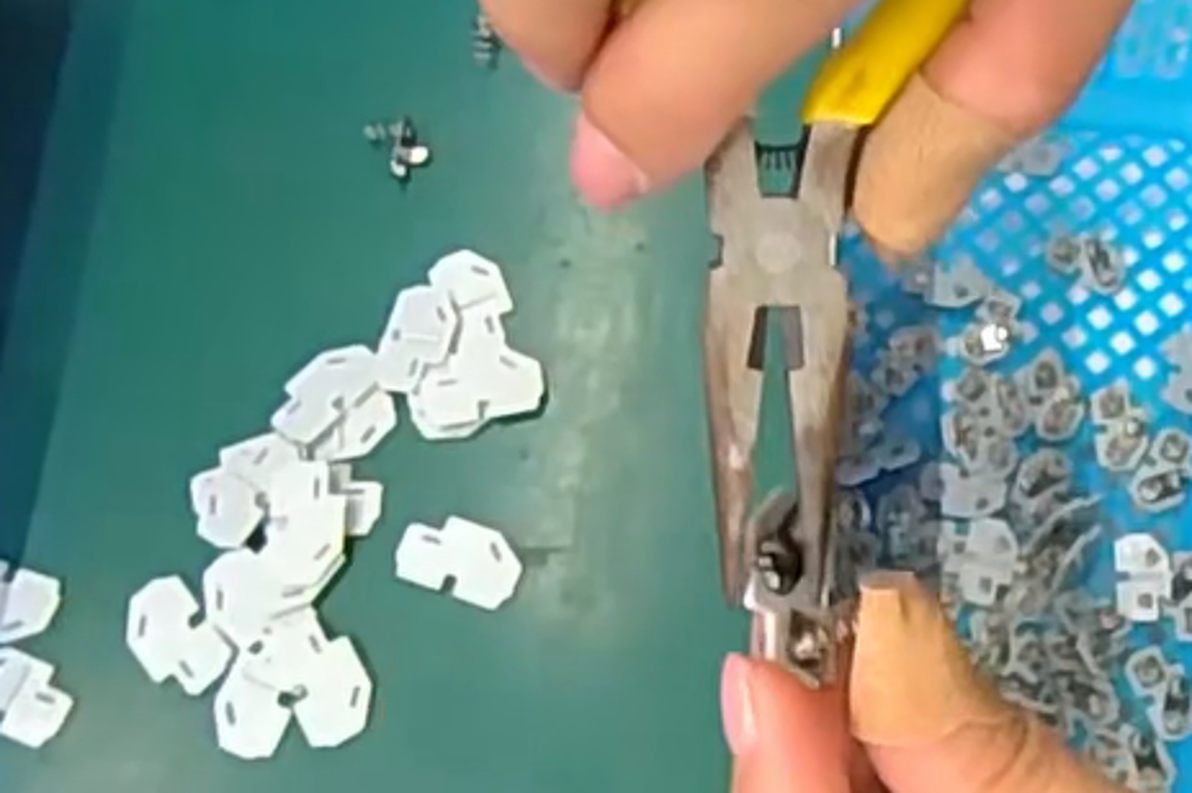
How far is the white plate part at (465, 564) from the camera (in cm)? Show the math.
Edges: (399, 538), (521, 582)
Actual size ~ 2.8 cm
Size in pixels = sqrt((521 - 399)**2 + (582 - 538)**2) = 130 px
Focal length ~ 1490 px
Distance from the camera = focal length * actual size / size in pixels = 1490 * 2.8 / 130 = 32.1 cm
